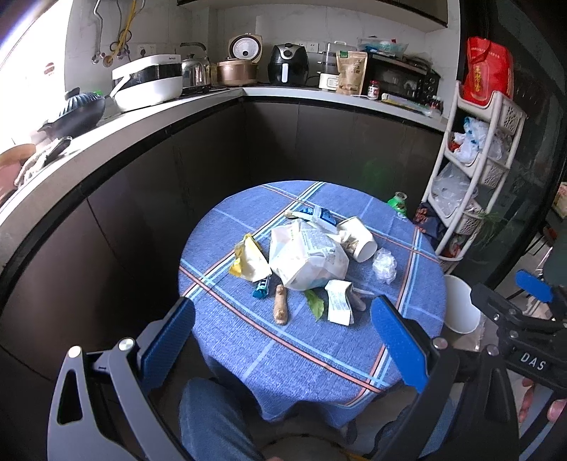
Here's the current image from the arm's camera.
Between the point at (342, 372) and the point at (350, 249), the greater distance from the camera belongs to the point at (350, 249).
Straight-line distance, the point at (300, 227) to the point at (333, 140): 0.940 m.
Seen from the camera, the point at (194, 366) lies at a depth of 0.689 m.
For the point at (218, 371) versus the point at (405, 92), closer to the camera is the point at (218, 371).
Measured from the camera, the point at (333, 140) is 1.117 m away.
